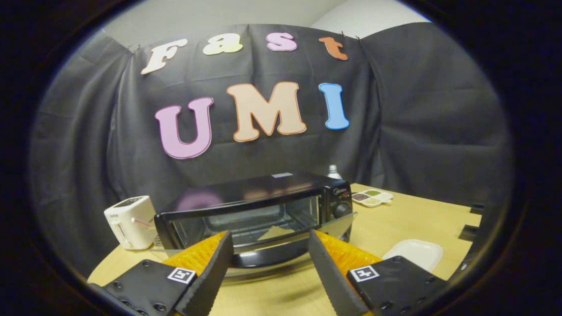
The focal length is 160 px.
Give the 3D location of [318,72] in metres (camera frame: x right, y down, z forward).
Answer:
(0.211, -0.542, 0.777)

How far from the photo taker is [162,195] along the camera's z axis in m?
0.60

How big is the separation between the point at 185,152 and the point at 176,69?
1.654 ft

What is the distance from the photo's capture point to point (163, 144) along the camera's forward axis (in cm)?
59.2

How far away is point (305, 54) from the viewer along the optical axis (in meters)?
0.76

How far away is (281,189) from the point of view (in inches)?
10.38

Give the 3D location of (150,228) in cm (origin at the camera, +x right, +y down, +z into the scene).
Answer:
(-38.2, 22.7, 32.2)

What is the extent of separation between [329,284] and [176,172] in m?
0.73

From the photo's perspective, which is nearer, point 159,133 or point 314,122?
point 159,133

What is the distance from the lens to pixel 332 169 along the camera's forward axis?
0.58 m

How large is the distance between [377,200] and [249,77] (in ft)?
2.65

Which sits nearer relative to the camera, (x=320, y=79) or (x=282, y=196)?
(x=282, y=196)

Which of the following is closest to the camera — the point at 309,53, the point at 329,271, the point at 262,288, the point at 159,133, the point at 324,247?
the point at 329,271

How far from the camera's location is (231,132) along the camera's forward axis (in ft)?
2.20

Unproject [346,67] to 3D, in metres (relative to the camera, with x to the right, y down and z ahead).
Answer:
(0.422, -0.671, 0.835)

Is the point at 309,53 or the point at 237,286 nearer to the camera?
the point at 237,286

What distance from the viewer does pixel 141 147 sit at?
56.0 cm

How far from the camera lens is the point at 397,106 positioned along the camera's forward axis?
0.78 m

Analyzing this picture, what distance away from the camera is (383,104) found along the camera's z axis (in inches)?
34.09

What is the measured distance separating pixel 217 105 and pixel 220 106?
14 mm

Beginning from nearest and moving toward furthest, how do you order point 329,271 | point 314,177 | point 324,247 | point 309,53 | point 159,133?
point 329,271, point 324,247, point 314,177, point 159,133, point 309,53

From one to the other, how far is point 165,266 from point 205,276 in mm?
25

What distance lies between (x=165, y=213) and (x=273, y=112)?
641 millimetres
